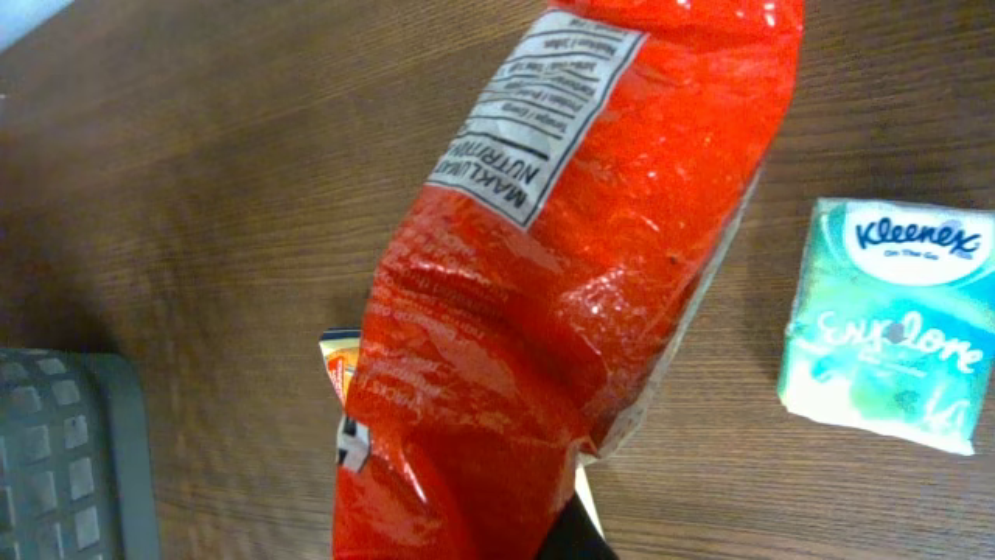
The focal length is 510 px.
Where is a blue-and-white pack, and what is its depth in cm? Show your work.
Location: (890, 350)
Edge pixels: (871, 429), (921, 206)
Span in pixels = √((921 - 871)² + (429 - 206)²) = 229 px
Real span ≈ 7.3 cm
Distance from the camera = focal length × real span / span in pixels = 510 × 7.3 / 229 = 16.3 cm
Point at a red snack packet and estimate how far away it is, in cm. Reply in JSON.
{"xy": [557, 246], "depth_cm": 7.7}
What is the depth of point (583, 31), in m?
0.09
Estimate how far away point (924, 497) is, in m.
0.18
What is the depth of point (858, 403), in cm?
16.4
